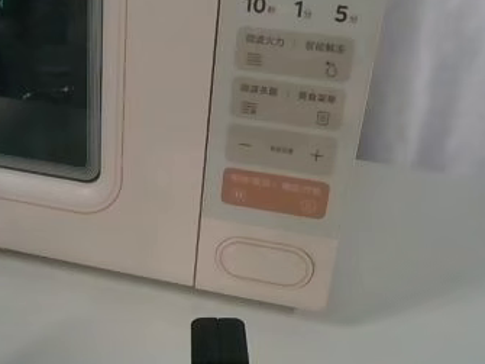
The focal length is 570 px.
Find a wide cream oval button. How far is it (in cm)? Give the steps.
Location: (271, 263)
Opposite edges: (217, 254), (313, 270)
Size in the image = √((313 - 217)² + (270 - 254)²) = 97 px
Physical size ≈ 5.7 cm
Depth = focal length · physical size / size in the image = 570 · 5.7 / 97 = 33.5 cm
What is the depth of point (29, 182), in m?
0.356
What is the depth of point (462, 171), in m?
0.657
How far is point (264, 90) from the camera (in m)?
0.299
